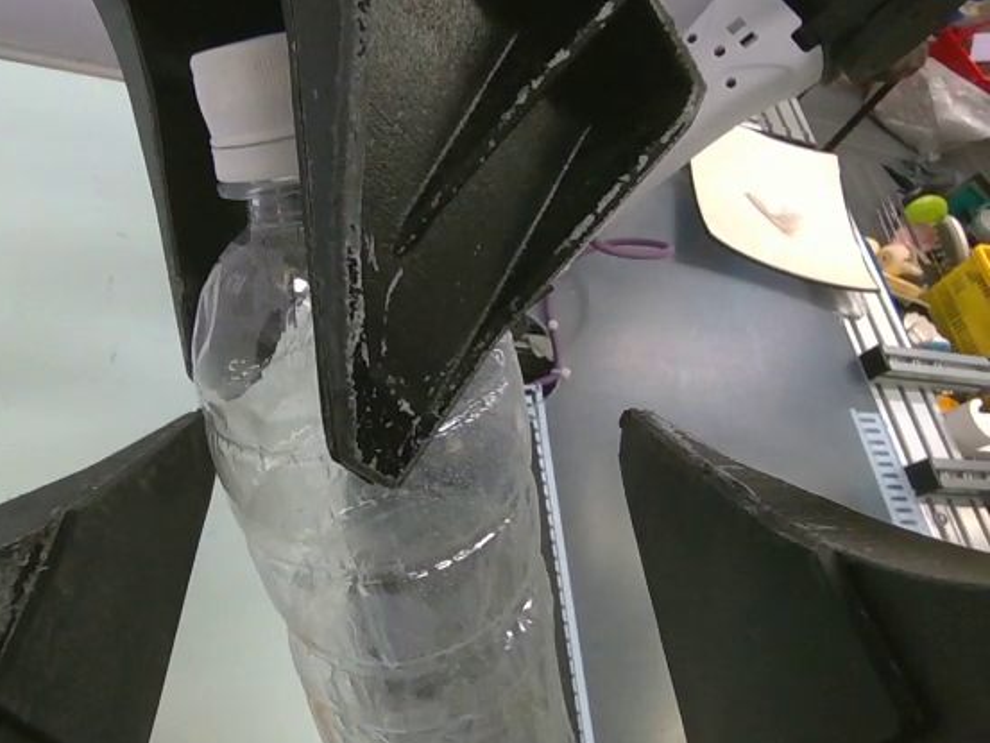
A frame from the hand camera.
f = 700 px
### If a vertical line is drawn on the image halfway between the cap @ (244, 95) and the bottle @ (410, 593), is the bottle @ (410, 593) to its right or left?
Right.

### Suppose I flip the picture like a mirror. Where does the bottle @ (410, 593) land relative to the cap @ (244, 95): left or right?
Left.

